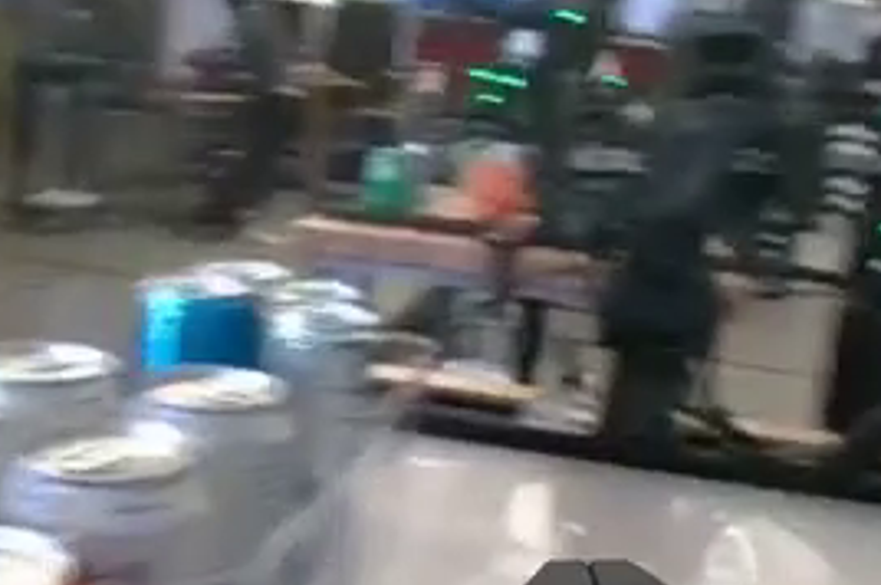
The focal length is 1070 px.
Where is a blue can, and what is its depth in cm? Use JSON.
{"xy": [202, 307], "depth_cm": 49.6}
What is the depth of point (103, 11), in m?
4.285
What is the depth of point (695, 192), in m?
0.581
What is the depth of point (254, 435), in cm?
38.4
